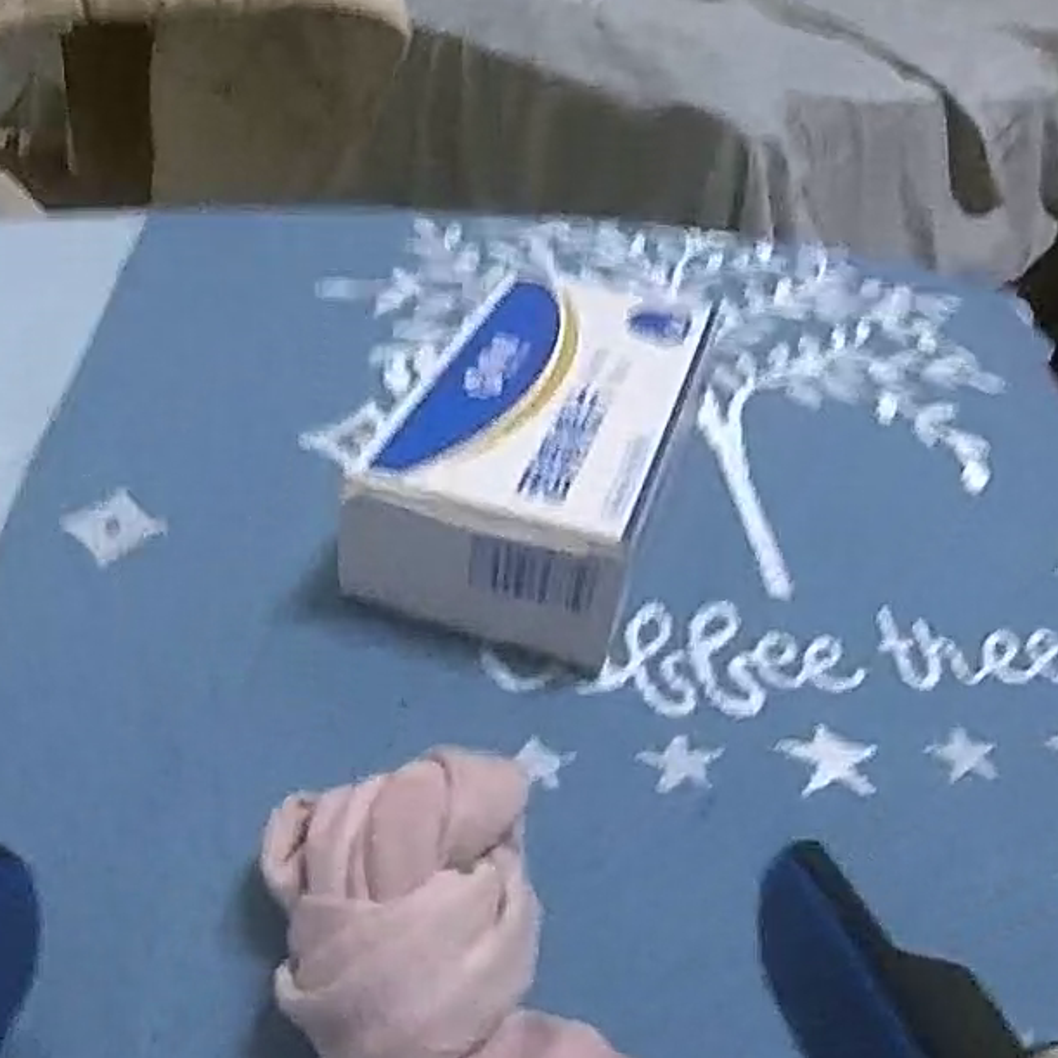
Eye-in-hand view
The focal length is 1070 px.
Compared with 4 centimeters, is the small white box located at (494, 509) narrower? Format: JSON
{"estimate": false}
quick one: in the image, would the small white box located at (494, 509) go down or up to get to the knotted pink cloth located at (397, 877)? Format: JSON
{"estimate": "down"}
